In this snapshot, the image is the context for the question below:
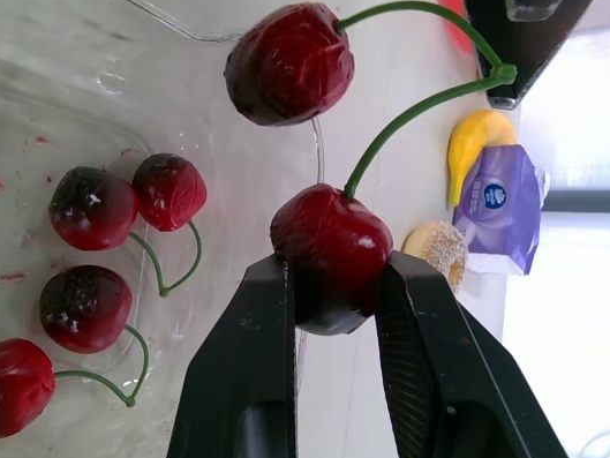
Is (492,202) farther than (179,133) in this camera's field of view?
Yes

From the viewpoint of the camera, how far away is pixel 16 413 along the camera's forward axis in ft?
0.462

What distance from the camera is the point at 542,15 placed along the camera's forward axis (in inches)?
3.04

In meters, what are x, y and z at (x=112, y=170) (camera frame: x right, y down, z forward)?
(-0.078, -0.024, 0.183)

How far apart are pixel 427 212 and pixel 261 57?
36.8 centimetres

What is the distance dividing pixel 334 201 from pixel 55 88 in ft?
0.432

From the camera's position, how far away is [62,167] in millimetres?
168

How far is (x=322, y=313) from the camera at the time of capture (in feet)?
0.302

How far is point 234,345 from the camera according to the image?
67 millimetres

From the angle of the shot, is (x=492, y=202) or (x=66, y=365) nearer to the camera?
(x=66, y=365)

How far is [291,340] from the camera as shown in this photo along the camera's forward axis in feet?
0.223

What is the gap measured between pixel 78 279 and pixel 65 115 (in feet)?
0.203

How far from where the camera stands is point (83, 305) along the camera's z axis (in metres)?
0.158

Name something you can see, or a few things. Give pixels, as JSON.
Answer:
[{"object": "stem", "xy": [430, 100]}]

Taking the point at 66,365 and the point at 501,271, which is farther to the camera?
the point at 501,271

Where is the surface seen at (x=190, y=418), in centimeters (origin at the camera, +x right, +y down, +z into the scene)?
(-1.5, 2.4, 5.8)

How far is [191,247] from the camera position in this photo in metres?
0.213

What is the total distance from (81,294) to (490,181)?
0.426 metres
